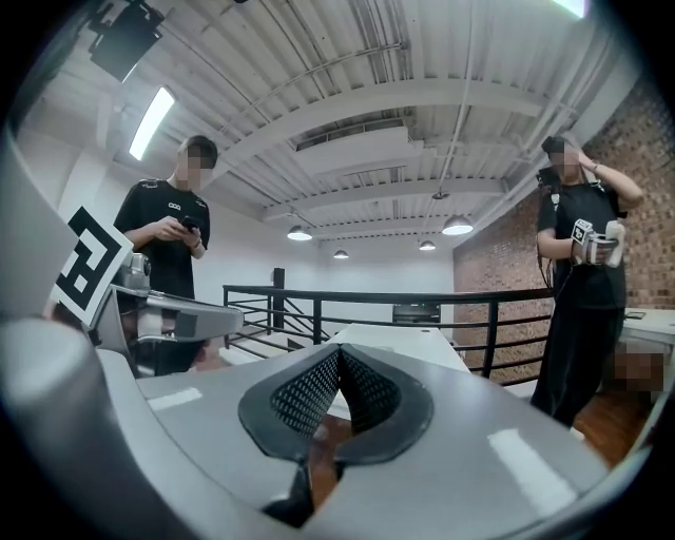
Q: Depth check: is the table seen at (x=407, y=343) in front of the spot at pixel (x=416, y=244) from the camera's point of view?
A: yes
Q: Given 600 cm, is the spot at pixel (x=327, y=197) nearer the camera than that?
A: yes
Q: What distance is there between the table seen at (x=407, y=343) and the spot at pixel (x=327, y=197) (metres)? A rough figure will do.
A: 3.37 m
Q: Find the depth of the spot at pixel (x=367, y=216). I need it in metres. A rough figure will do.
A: 4.84 m
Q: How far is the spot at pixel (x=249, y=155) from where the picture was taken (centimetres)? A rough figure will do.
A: 177 cm
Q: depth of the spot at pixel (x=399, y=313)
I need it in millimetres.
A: 6588 mm
